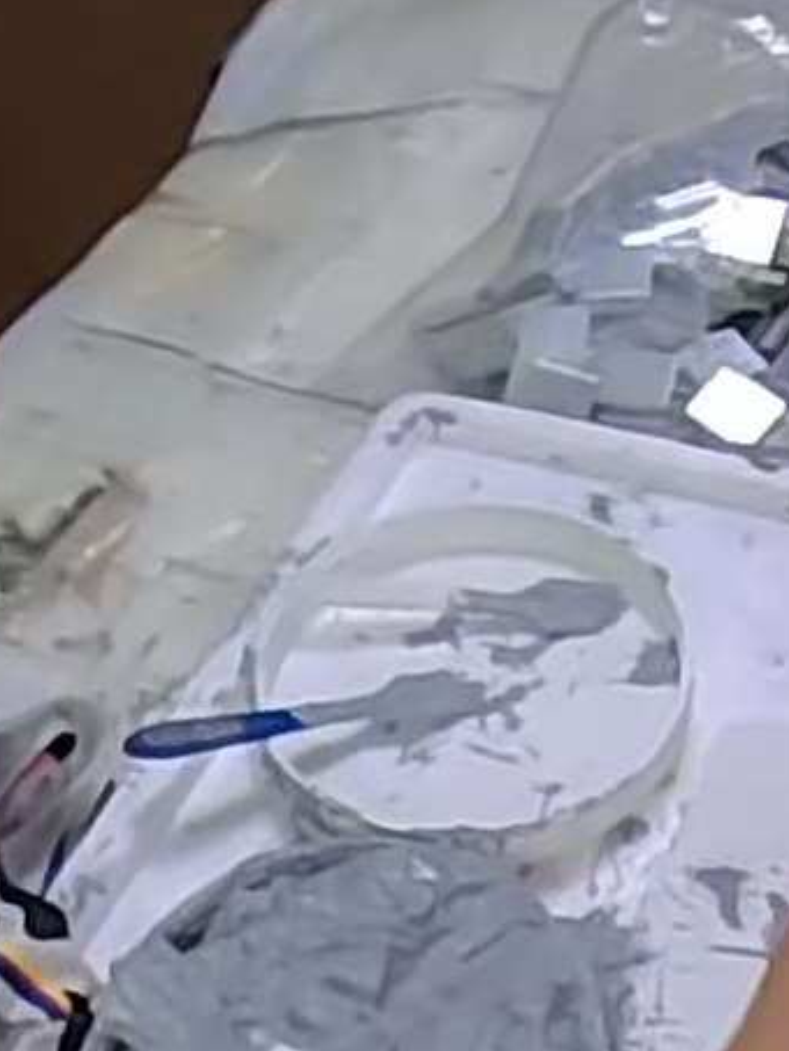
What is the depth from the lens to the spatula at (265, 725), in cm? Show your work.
Edges: (122, 745), (489, 697)
True span across the line of sight ≈ 8.3 cm
Span in the image = √((489 - 122)² + (745 - 697)²) = 370 px
Focal length ≈ 1830 px
Distance = focal length × true span / span in the image = 1830 × 8.3 / 370 = 41.1 cm
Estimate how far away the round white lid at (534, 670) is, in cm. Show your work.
Edges: (251, 686), (693, 686)
True span across the line of sight ≈ 10.2 cm
Span in the image = 693 - 251 = 442 px
Distance = focal length × true span / span in the image = 1830 × 10.2 / 442 = 42.2 cm
